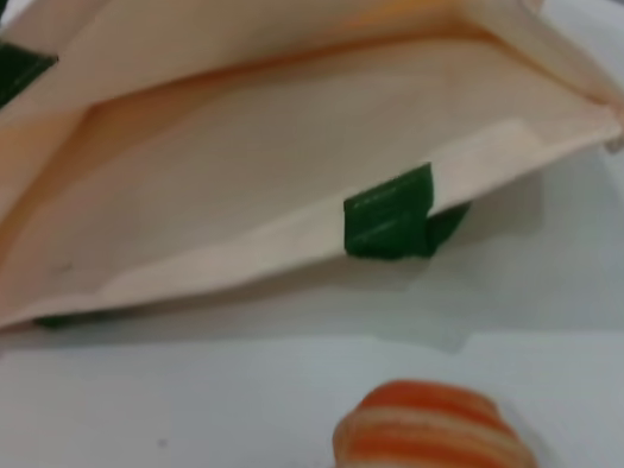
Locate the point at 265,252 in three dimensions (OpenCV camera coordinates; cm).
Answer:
(-2.1, 0.9, 33.2)

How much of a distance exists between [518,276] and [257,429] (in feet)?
0.455

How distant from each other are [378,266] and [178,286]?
97 mm

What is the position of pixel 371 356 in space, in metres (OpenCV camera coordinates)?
(0.026, 0.055, 0.320)

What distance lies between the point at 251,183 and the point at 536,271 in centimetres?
14.3

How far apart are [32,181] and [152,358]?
125 millimetres

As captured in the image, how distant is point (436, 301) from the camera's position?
334mm

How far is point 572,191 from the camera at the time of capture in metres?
0.374

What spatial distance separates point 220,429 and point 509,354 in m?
0.128

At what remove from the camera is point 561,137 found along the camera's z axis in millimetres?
306

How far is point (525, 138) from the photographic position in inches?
12.28

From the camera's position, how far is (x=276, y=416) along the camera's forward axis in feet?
1.008

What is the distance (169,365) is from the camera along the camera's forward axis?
1.093 ft

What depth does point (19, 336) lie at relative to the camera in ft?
1.163

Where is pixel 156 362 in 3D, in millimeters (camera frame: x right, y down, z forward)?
(-73, 60, 334)

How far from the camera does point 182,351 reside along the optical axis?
337 mm

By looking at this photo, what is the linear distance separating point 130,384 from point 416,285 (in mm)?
141

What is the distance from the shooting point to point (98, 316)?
0.355m
